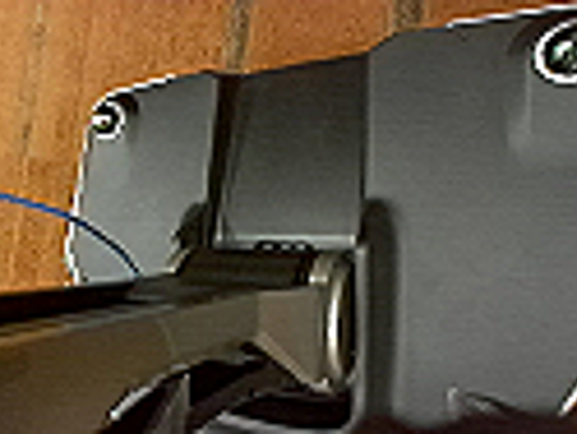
how far apart the jointed bar seen at (103, 334) and the spot at (454, 210)
Roughly is fine.
Answer:
I'd say 0.33 metres.
depth from camera for the spot at (43, 126)
Roughly is fine.
Answer:
The depth is 1.06 metres.
What distance separates the jointed bar seen at (103, 334) from the camera? Roughly is fine.
Answer:
About 0.17 metres.
